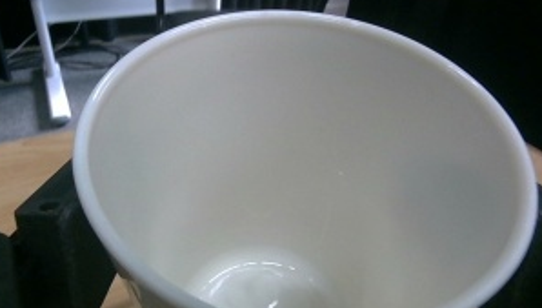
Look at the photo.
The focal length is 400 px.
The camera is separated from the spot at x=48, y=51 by one hundred fifty-three centimetres.
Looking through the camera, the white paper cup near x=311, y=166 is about thirteen centimetres away.
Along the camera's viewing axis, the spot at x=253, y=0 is two hundred nine centimetres out.
